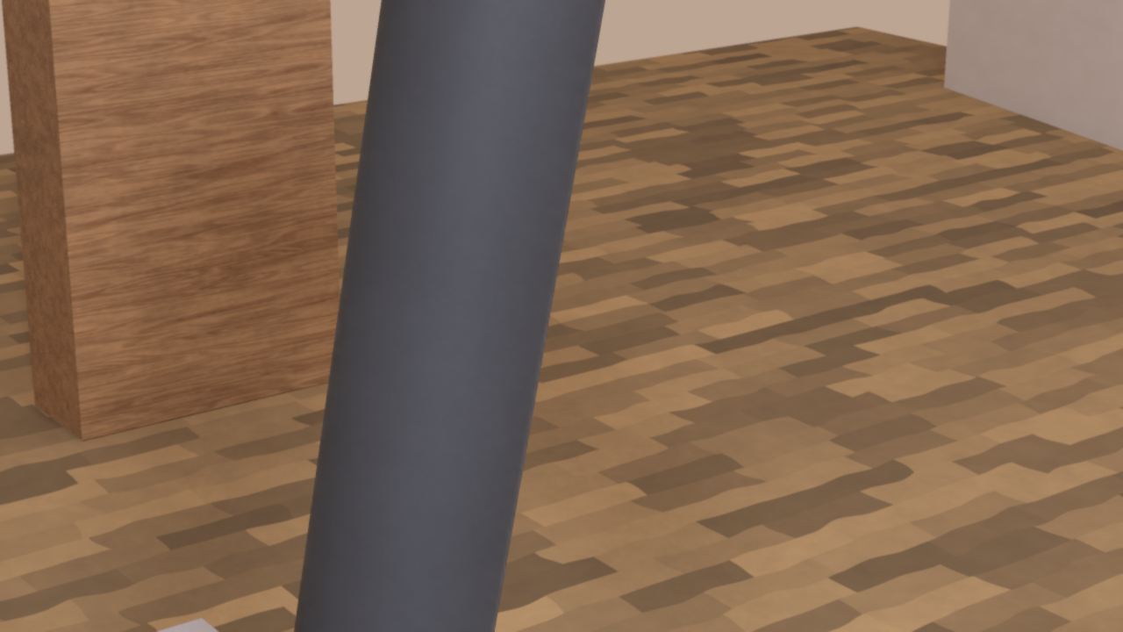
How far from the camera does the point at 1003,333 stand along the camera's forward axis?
12.434ft

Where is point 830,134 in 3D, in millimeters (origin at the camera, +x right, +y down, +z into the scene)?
(693, -467, 5252)

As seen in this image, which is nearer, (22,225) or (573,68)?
(573,68)

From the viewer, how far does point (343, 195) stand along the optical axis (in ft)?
15.32

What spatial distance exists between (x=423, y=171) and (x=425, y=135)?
1.1cm

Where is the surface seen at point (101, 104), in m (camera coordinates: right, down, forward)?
(-0.706, -0.324, 3.127)

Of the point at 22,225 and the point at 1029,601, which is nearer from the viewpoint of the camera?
the point at 1029,601

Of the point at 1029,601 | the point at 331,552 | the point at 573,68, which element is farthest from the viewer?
the point at 1029,601

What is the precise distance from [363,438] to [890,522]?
2424 millimetres

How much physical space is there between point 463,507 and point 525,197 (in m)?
0.10

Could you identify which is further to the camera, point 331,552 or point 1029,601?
point 1029,601

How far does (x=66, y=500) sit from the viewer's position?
9.998ft

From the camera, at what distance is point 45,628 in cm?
266.4

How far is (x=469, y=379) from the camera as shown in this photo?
0.64 meters

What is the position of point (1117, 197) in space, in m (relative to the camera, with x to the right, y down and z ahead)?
(1.279, -0.272, 4.692)

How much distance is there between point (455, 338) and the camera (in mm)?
629

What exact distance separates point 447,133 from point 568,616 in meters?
2.15

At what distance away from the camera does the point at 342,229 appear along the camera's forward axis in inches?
173.55

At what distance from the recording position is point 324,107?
336.8 cm

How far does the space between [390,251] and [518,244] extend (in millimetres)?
39

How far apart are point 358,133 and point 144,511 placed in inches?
92.15

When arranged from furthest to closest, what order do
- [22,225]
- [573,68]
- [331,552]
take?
[22,225]
[331,552]
[573,68]

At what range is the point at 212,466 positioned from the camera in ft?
10.41
